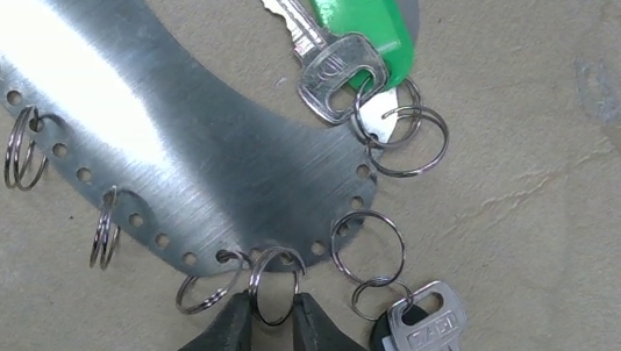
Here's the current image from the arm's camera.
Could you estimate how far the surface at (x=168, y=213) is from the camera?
14.6 cm.
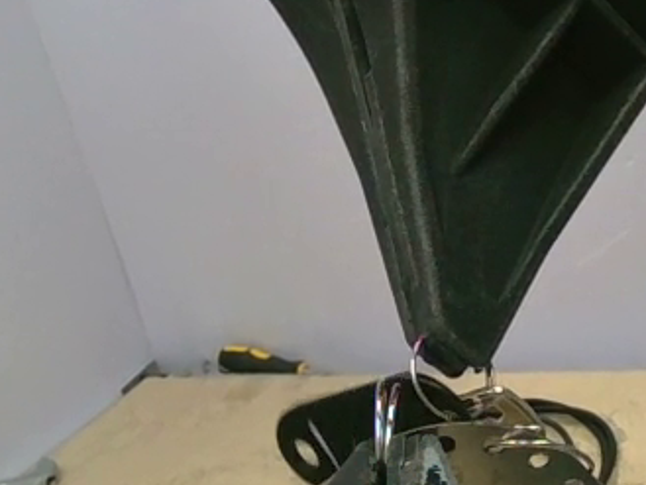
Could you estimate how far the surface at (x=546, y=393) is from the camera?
71.0 cm.
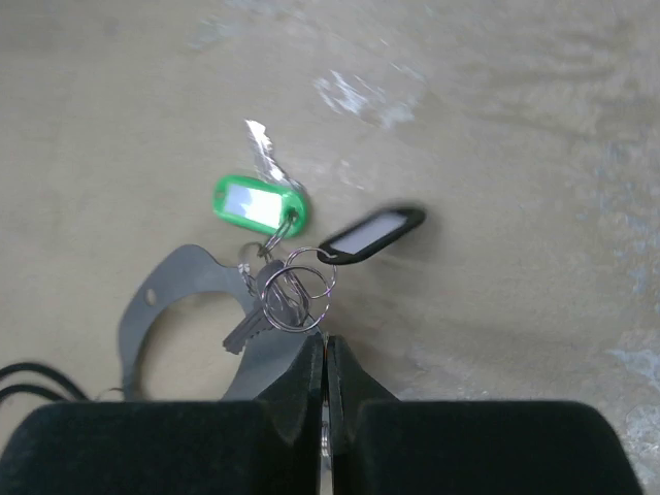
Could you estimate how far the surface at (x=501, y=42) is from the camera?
16.2 cm.
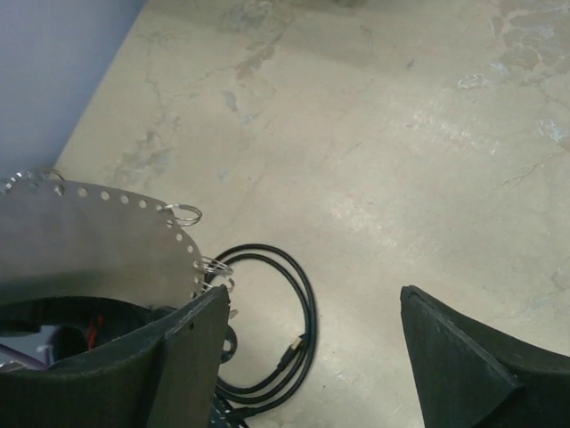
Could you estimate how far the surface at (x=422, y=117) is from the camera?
33.9 cm.
